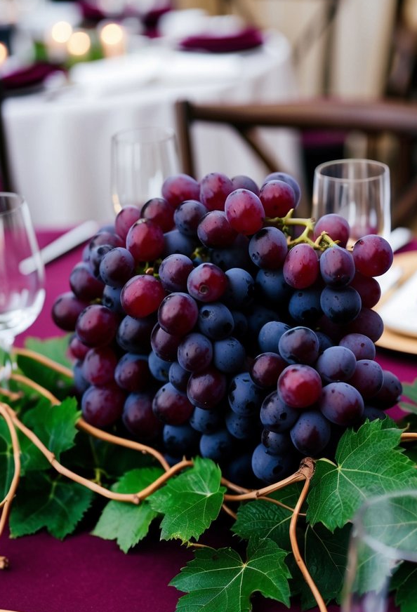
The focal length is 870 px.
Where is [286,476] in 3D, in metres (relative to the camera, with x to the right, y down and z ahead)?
(0.06, 0.13, 0.67)

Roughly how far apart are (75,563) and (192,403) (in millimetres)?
172

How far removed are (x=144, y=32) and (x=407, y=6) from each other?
3.53 feet

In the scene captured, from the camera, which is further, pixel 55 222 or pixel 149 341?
pixel 55 222

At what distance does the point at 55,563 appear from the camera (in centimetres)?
71

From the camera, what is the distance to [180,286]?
0.68m

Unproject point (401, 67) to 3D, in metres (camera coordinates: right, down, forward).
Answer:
(0.69, -0.85, 3.08)

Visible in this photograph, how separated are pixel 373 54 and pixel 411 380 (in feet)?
13.7

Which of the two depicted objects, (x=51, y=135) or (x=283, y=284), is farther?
(x=51, y=135)

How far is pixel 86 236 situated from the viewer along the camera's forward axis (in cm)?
141

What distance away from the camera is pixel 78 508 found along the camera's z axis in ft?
2.47

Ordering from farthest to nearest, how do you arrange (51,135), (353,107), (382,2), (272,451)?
(382,2) > (51,135) > (353,107) > (272,451)

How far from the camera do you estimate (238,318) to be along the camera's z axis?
684mm

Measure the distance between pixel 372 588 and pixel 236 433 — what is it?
0.25 meters

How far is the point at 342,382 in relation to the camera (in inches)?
25.1

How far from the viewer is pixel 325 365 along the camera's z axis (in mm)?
634

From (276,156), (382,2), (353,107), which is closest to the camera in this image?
(353,107)

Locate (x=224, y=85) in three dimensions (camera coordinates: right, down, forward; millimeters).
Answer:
(46, -640, 2517)

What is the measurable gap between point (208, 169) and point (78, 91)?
43cm

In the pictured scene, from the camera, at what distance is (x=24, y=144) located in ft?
7.57

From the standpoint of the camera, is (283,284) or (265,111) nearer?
(283,284)

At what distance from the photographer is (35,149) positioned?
2.32 metres

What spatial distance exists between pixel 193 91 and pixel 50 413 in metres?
1.84
